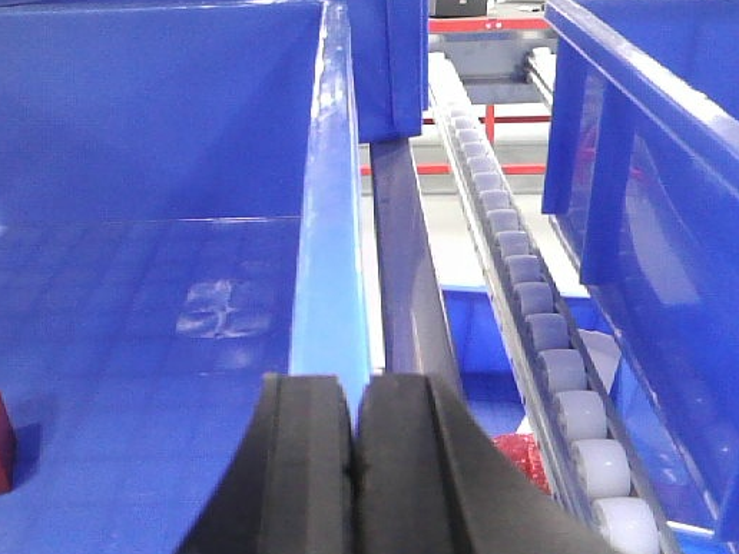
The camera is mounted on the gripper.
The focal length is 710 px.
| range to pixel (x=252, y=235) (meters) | 0.55 |
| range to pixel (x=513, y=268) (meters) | 0.52 |
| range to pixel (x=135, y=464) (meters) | 0.36 |
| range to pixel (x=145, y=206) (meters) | 0.55 |
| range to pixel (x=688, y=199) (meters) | 0.33 |
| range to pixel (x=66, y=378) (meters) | 0.41 |
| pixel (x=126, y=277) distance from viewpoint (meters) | 0.50 |
